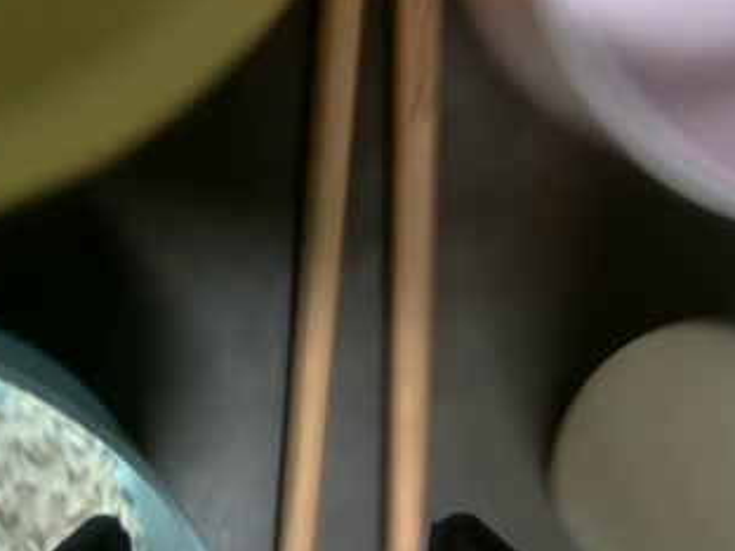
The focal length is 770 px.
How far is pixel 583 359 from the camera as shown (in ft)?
0.552

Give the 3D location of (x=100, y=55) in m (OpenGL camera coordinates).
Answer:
(-0.044, 0.036, -0.121)

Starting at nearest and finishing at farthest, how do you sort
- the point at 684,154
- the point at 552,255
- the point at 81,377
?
the point at 684,154 < the point at 81,377 < the point at 552,255

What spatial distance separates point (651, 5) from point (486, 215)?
0.163 feet

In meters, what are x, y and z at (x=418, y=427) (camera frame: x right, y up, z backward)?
(0.010, -0.031, -0.156)

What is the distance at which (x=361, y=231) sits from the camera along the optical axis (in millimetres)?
145

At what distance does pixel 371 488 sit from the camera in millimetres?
160

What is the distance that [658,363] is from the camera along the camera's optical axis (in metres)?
0.153

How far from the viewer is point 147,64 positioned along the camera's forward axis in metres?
0.115

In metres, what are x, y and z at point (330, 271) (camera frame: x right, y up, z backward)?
(-0.007, 0.001, -0.143)

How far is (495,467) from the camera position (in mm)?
169

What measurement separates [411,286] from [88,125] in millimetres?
65

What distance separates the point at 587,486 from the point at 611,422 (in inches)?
0.54

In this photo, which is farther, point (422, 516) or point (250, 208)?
point (422, 516)

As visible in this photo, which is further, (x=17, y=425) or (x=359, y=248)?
(x=359, y=248)

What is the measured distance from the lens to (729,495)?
0.399 ft

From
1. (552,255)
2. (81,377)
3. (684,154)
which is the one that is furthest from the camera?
(552,255)

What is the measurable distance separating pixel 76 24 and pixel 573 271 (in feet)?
0.348

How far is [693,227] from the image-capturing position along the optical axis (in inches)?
6.66

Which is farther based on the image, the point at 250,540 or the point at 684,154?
the point at 250,540

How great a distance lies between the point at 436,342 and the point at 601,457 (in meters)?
0.038

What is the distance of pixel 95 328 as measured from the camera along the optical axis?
0.134 meters

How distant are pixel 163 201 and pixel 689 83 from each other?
98mm
